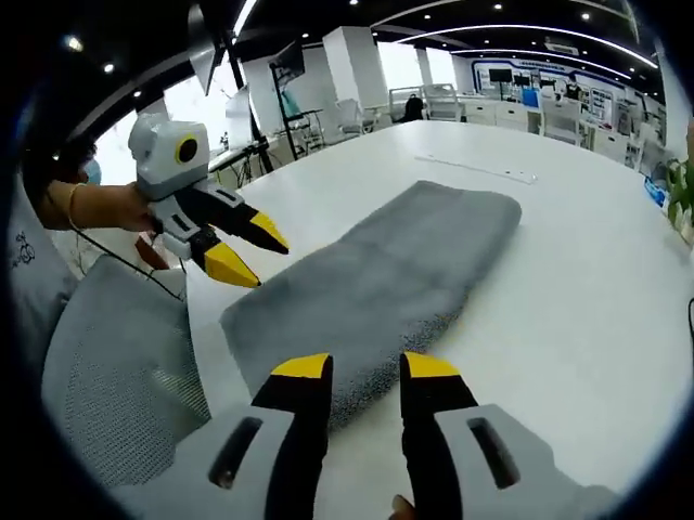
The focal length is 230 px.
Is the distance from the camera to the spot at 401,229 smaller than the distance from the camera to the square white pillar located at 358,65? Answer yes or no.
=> Yes
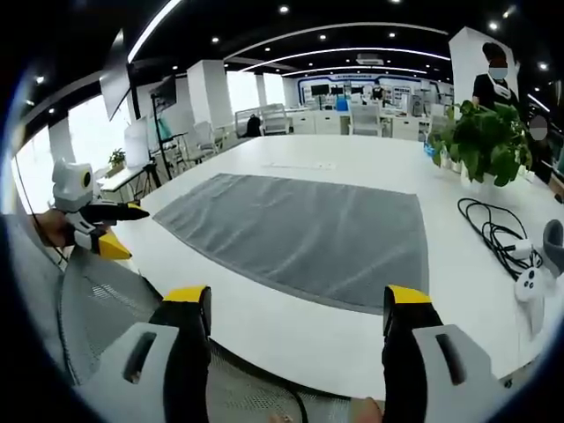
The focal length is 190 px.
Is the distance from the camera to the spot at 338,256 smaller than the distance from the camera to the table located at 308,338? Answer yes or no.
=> No
